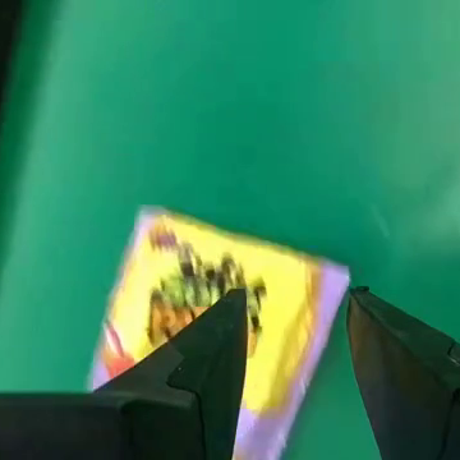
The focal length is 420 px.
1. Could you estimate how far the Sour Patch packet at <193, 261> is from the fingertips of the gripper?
5.0 cm
